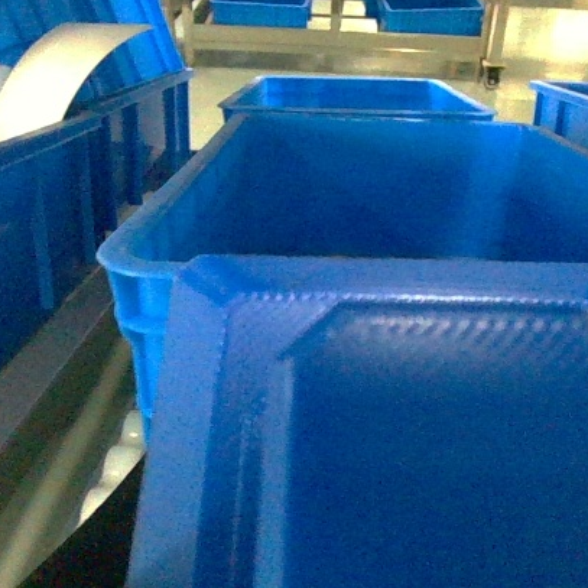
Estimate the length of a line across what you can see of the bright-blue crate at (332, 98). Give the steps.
Physical size: about 32.9 cm
Edges: (227, 99), (468, 97)
Apparent size = sqrt((468 - 227)^2 + (99 - 97)^2) = 241 px
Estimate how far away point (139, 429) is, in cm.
39.1
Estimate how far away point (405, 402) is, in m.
0.081
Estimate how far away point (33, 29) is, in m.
0.611
